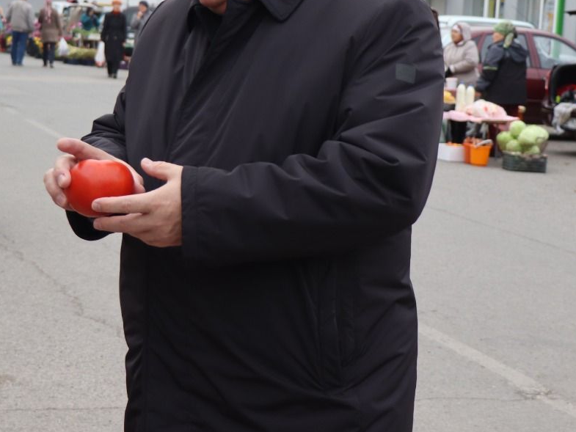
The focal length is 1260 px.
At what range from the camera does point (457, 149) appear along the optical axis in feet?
51.4

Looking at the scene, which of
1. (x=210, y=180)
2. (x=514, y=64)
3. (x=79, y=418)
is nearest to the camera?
(x=210, y=180)

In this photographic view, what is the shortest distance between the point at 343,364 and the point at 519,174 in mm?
12684

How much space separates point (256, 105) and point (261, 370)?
0.48m

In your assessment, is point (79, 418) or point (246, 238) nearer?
point (246, 238)

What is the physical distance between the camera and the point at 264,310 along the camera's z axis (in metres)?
2.27

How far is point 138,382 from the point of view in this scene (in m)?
2.43

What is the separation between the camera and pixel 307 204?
6.96 feet

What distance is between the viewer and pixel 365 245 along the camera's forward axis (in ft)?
7.41

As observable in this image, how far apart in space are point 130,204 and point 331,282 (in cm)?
40

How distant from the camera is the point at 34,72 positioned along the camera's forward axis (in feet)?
99.3

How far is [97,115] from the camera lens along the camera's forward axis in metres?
18.7

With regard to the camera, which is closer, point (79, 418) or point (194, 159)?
point (194, 159)

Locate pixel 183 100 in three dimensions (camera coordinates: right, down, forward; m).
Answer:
(-0.20, -0.22, 2.39)

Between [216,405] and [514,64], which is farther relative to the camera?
[514,64]

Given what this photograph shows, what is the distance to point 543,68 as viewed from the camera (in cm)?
1820

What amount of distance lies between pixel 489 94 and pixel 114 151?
48.2 ft

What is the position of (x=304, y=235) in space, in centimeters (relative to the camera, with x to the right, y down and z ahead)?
(3, 3, 214)

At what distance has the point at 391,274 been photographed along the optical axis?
2331 millimetres

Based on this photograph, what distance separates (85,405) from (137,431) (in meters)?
2.94

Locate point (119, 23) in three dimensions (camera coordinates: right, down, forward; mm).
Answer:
(-4002, -4578, 29642)

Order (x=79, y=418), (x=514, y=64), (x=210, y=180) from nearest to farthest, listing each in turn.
(x=210, y=180) → (x=79, y=418) → (x=514, y=64)

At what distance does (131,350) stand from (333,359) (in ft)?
1.39
